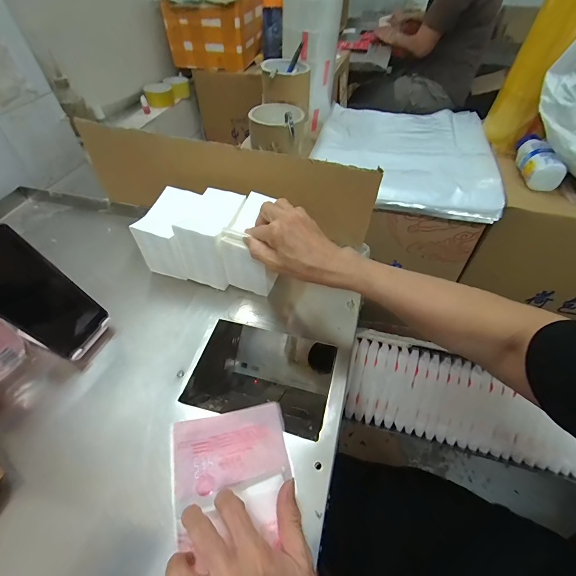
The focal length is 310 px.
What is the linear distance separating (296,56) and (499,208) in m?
0.479

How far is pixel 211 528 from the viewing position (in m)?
0.260

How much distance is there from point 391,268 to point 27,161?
2.479 ft

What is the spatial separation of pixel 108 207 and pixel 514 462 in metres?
0.779

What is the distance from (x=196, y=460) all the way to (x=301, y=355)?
25.7 cm

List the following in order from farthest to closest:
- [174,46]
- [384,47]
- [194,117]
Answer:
[384,47] > [194,117] > [174,46]

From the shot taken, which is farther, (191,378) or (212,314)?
(212,314)

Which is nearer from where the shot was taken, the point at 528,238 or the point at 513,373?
the point at 513,373

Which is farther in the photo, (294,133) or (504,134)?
(504,134)

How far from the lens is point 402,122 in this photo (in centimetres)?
71.8

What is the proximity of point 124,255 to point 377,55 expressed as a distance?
1.657m

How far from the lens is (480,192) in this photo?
1.681 ft

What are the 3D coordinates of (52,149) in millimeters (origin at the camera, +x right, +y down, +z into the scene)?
(-518, -305, 680)

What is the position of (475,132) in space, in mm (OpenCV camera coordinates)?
(384, -318, 634)

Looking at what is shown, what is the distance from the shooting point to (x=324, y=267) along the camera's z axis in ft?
1.121

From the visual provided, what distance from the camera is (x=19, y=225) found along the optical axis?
576 millimetres

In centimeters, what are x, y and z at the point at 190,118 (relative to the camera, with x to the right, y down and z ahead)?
(-35.2, -60.8, 111.4)

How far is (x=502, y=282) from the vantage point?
24.68 inches

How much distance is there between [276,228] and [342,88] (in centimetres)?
104.2

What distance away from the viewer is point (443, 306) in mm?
327

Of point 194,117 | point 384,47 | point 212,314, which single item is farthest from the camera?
point 384,47

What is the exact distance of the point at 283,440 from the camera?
1.133 ft

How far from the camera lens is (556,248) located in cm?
53.1
